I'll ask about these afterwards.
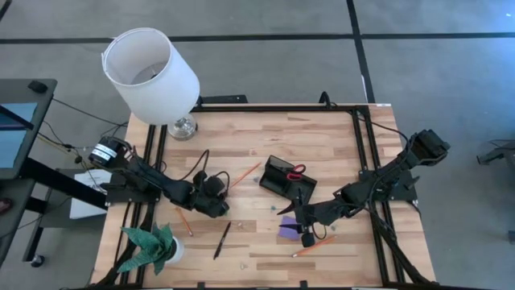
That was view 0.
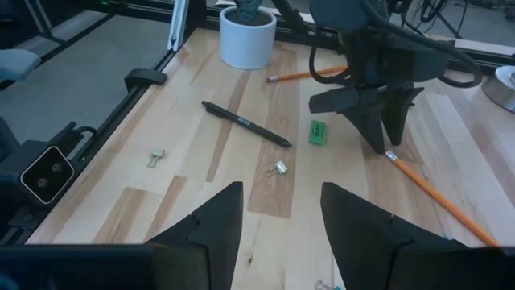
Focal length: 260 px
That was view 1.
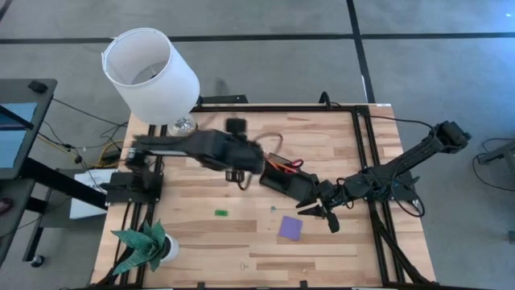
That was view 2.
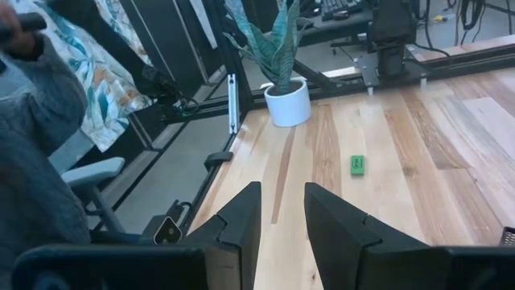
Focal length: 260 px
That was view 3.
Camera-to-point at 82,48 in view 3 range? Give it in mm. It's 2015 mm away.
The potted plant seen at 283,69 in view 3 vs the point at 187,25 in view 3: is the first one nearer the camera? yep
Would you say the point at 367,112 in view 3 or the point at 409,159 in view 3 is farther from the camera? It's the point at 367,112 in view 3.
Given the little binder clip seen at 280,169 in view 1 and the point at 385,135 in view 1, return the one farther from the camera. The point at 385,135 in view 1 is further away.
